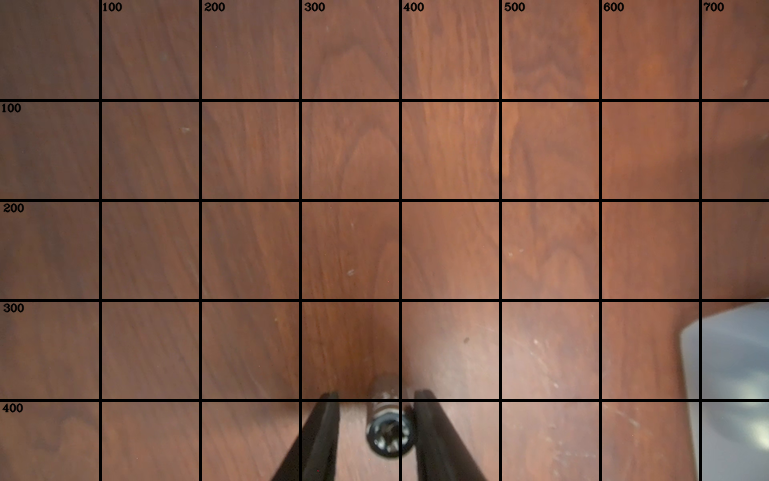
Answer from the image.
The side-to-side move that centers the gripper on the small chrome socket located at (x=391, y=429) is 4 mm right.
